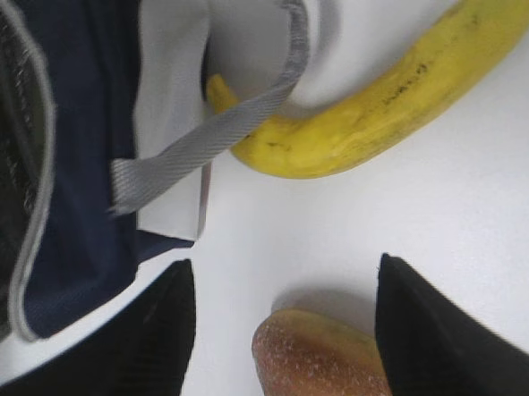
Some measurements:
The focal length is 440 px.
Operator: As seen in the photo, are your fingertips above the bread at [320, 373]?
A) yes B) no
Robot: A) yes
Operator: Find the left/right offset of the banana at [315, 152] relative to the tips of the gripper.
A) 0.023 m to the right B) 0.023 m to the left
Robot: A) 0.023 m to the right
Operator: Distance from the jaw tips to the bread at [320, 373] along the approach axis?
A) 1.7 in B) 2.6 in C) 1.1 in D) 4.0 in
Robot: D) 4.0 in
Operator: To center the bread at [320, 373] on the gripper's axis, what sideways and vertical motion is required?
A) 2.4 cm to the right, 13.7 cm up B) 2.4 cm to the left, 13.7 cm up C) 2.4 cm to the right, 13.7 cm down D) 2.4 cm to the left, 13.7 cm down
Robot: C) 2.4 cm to the right, 13.7 cm down
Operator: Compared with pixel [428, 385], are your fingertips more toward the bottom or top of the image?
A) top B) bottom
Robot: A) top
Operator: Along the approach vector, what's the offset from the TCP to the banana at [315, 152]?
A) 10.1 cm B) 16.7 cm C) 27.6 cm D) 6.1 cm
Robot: B) 16.7 cm
